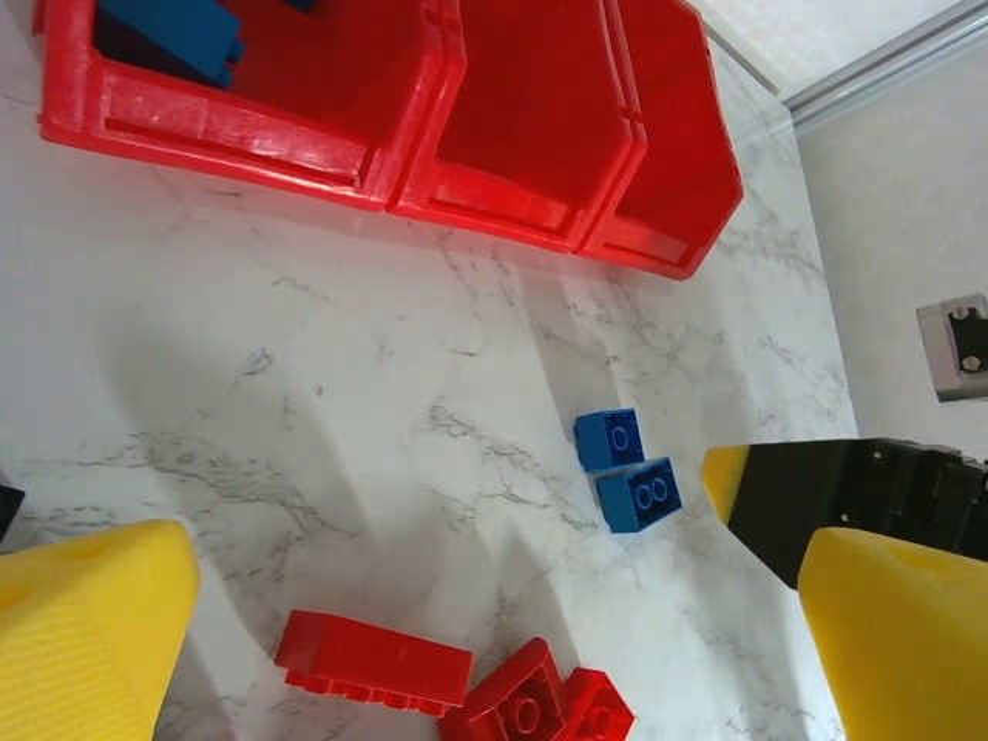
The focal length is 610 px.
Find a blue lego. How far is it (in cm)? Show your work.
Pixel: (639, 494)
Opposite edges: (631, 470), (648, 525)
Size in the image = sqrt((648 - 631)^2 + (525 - 470)^2) = 58 px
Physical size: about 3.3 cm
Distance = focal length * physical size / size in the image = 610 * 3.3 / 58 = 34.7 cm
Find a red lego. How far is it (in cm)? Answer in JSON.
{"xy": [334, 655], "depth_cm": 19.6}
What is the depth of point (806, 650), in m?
0.459
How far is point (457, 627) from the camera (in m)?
0.265
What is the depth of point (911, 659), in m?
0.075
